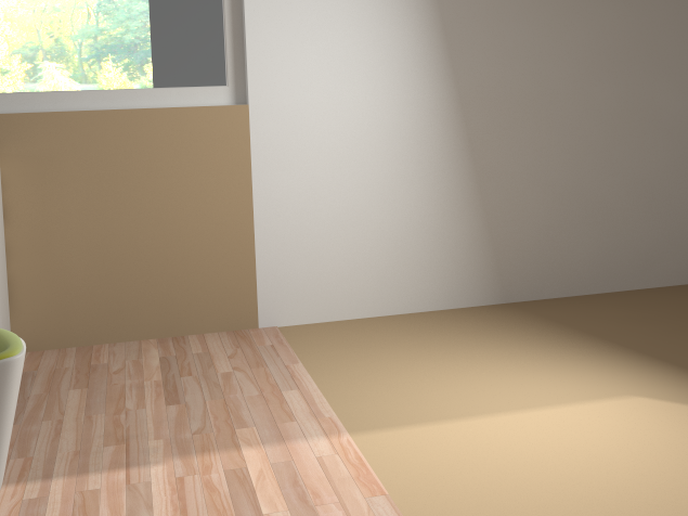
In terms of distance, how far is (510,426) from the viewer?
12.8 ft

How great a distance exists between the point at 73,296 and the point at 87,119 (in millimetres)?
977

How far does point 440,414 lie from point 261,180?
204 cm

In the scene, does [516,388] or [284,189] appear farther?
[284,189]

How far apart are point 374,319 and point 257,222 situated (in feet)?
3.00

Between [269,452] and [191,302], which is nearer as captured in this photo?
[269,452]

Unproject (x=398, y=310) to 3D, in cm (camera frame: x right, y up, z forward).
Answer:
(33, -32, 587)

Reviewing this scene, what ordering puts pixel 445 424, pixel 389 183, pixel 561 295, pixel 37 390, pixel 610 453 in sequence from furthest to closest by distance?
pixel 561 295 → pixel 389 183 → pixel 37 390 → pixel 445 424 → pixel 610 453

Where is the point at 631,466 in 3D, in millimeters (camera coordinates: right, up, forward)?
(1027, -743, 3440)

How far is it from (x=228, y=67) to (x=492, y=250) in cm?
197

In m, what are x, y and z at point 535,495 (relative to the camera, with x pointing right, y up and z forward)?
(0.64, -0.79, 3.25)

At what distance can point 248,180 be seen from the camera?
554 cm

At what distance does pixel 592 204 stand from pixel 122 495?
12.1 feet

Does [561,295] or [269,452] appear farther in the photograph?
[561,295]

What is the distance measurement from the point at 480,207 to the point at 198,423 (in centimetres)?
247

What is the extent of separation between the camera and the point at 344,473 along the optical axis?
354 centimetres

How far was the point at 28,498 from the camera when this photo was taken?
350 centimetres

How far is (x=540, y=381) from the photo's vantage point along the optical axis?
4.45 metres

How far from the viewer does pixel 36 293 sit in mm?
5389

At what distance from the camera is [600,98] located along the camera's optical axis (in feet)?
19.5

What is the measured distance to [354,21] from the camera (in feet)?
18.1

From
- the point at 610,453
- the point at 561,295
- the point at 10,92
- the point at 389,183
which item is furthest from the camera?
the point at 561,295

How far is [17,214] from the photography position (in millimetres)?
5298
